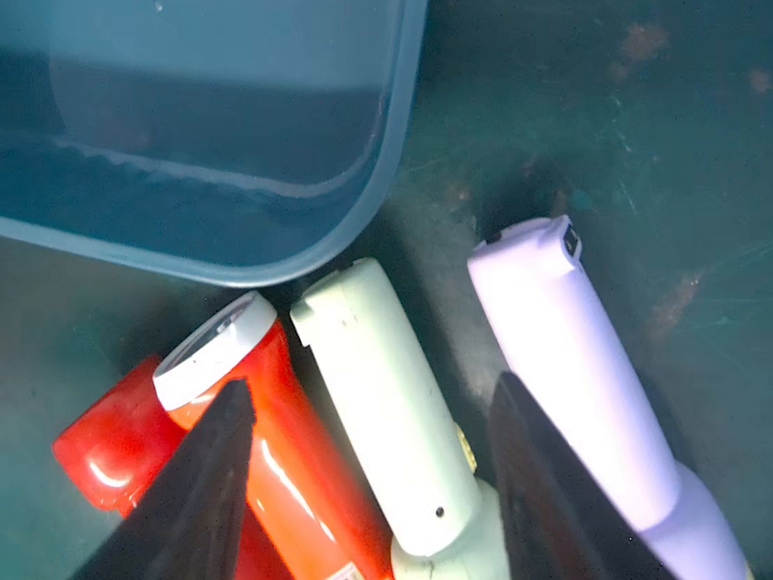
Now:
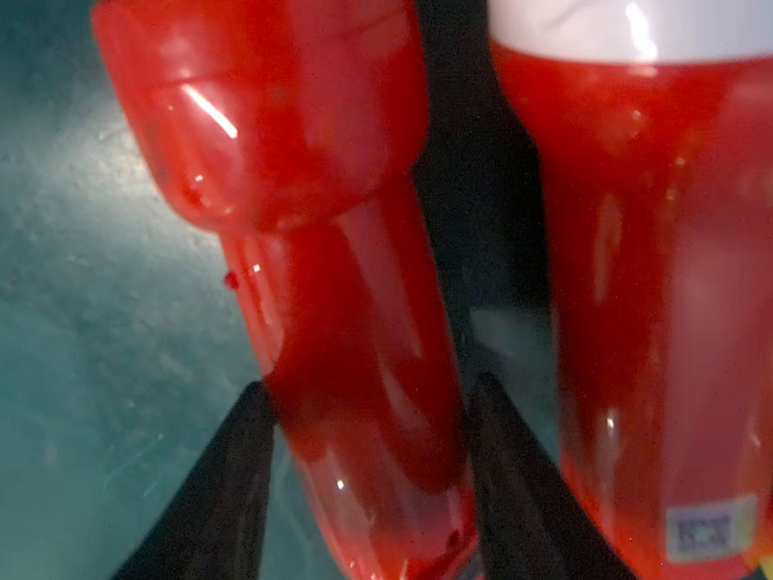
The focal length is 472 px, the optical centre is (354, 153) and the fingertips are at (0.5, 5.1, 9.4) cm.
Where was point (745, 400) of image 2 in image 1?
[311, 510]
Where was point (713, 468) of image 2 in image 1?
[324, 554]
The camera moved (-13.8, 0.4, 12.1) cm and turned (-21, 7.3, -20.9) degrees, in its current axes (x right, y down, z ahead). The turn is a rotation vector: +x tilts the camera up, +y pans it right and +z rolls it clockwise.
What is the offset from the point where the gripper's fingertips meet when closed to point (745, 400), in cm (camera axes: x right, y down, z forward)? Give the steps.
In image 1: (311, 510)
Lens distortion: small
Corrected for the turn = (311, 510) rotated by (21, -7.3, 20.9) degrees = (182, 257)
Parallax in x = 182 − 745 = -563 px
Pixels from centre = 182 − 354 = -172 px
Depth = (focal length × move right − pixels from centre × move ahead) ÷ parallax = (472 × (-13.8) − (-172) × 12.1) ÷ (-563) = (-6513.6 − (-2081.2)) ÷ (-563) = -4432.4 ÷ (-563) = 7.9 cm
Right of the camera ≈ 6.5 cm
Down from the camera ≈ 3.9 cm
Offset = (right, down, depth) − fingertips = (6.5, 3.9, 7.9) − (0.5, 5.1, 9.4) = (6.0, -1.2, -1.5) cm
Between the fingers? no
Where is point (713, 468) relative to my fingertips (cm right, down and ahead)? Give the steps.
In image 1: (324, 554)
Lens distortion: small
Corrected for the turn = (324, 554) rotated by (21, -7.3, 20.9) degrees = (184, 290)
Parallax in x = 184 − 713 = -529 px
Pixels from centre = 184 − 354 = -170 px
Depth = (focal length × move right − pixels from centre × move ahead) ÷ parallax = (472 × (-13.8) − (-170) × 12.1) ÷ (-529) = (-6513.6 − (-2057)) ÷ (-529) = -4456.6 ÷ (-529) = 8.4 cm
Right of the camera ≈ 6.4 cm
Down from the camera ≈ 5.3 cm
Offset = (right, down, depth) − fingertips = (6.4, 5.3, 8.4) − (0.5, 5.1, 9.4) = (5.9, 0.2, -1.0) cm
Between the fingers? no
